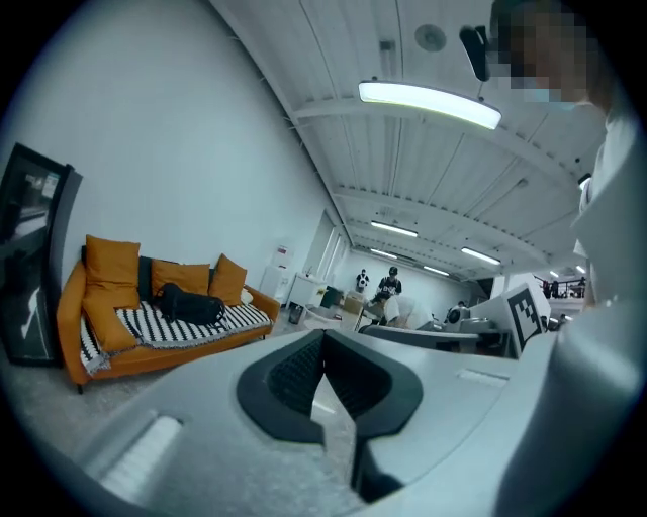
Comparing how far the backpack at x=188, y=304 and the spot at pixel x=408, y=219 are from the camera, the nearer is the backpack at x=188, y=304.
